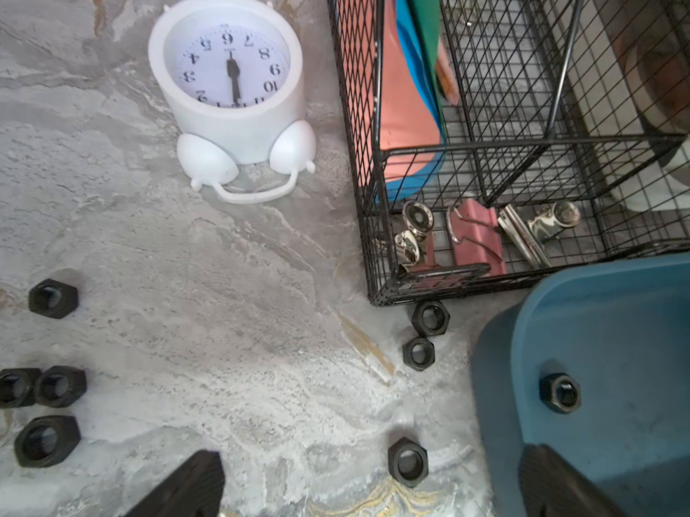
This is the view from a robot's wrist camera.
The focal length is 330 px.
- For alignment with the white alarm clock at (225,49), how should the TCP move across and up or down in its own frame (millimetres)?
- Left by 89 millimetres / up by 113 millimetres.
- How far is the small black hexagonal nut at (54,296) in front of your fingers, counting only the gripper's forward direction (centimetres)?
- 9.3 centimetres.
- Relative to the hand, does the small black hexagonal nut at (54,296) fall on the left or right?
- Left.
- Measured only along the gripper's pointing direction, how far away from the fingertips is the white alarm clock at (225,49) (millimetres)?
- 176 millimetres.
